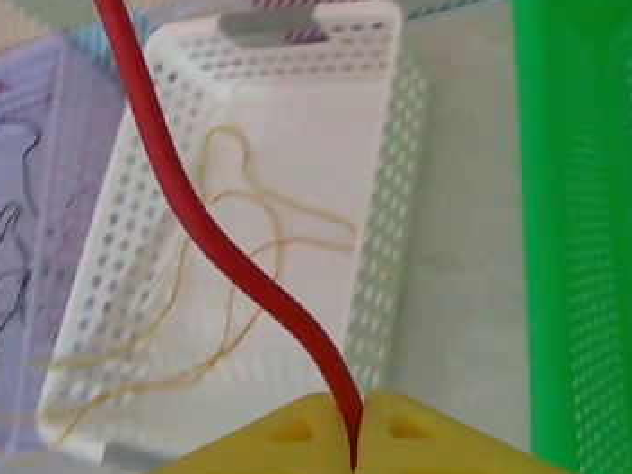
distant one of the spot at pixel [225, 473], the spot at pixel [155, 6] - The spot at pixel [155, 6]
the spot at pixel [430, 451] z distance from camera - 3.0 in
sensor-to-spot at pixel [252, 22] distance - 19.0 in
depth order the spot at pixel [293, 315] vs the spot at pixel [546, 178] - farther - The spot at pixel [546, 178]
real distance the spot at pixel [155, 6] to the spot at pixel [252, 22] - 4.2 in
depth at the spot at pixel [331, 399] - 3.5 in
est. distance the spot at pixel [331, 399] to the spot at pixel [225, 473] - 0.8 in
